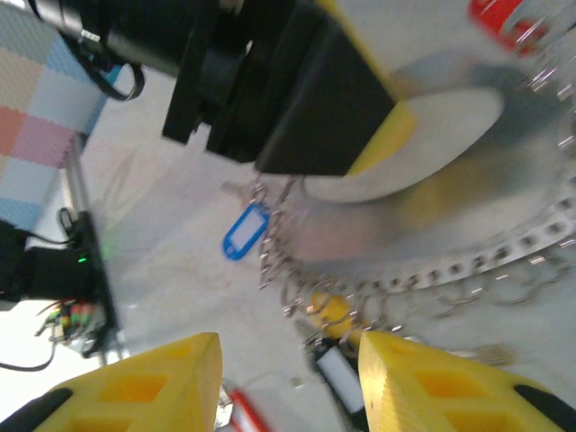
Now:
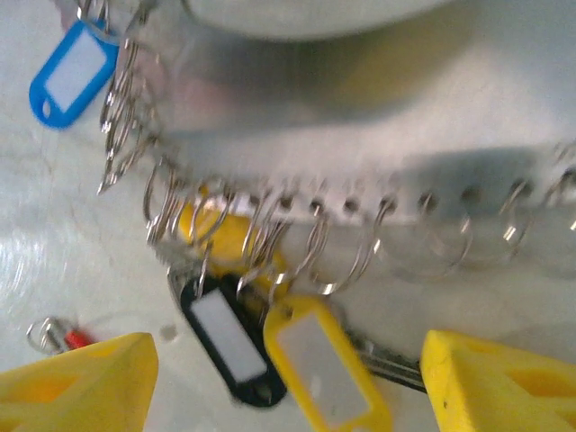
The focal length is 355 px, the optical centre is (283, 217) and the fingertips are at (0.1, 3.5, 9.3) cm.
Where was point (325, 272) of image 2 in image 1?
[390, 321]
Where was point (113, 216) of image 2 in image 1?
[263, 308]
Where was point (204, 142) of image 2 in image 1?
[316, 258]
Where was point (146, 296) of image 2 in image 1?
[283, 359]
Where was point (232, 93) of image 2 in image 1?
[329, 231]
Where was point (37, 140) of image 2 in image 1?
[221, 268]
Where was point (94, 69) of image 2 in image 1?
[256, 227]
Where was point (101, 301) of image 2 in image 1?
[253, 366]
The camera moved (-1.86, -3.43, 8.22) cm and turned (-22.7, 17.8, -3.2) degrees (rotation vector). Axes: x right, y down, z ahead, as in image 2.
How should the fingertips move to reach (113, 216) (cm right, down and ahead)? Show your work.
In image 1: (263, 308)
Lens distortion: small
Without the rotation = (263, 308) rotated by (22.7, -17.8, 3.2) degrees = (145, 161)
Parallax in y = 161 - 216 = -55 px
Pixels from centre = 161 - 217 = -56 px
Depth = (focal length × move down - pixels from centre × move ahead) / parallax = (355 × (-3.43) - (-56) × 8.22) / (-55) = (-1217.65 - (-460.32)) / (-55) = -757.33 / (-55) = 13.8 cm
Right of the camera = (x - centre x) × depth / focal length = (113 - 283) × 13.8 / 355 = -6.6 cm
Down from the camera = (y - centre y) × depth / focal length = (216 - 217) × 13.8 / 355 = 0.0 cm
Offset = (right, down, depth) - fingertips = (-6.6, 0.0, 13.8) - (0.1, 3.5, 9.3) = (-6.7, -3.5, 4.5) cm
If I closed now, would that point be between the fingertips? no
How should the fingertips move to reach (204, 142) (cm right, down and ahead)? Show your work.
In image 1: (316, 258)
Lens distortion: small
Without the rotation = (316, 258) rotated by (22.7, -17.8, 3.2) degrees = (204, 111)
Parallax in y = 111 - 142 = -31 px
Pixels from centre = 111 - 217 = -106 px
Depth = (focal length × move down - pixels from centre × move ahead) / parallax = (355 × (-3.43) - (-106) × 8.22) / (-31) = (-1217.65 - (-871.32)) / (-31) = -346.33 / (-31) = 11.2 cm
Right of the camera = (x - centre x) × depth / focal length = (204 - 283) × 11.2 / 355 = -2.5 cm
Down from the camera = (y - centre y) × depth / focal length = (142 - 217) × 11.2 / 355 = -2.4 cm
Offset = (right, down, depth) - fingertips = (-2.5, -2.4, 11.2) - (0.1, 3.5, 9.3) = (-2.6, -5.9, 1.9) cm
If I closed now, would that point be between the fingertips? no
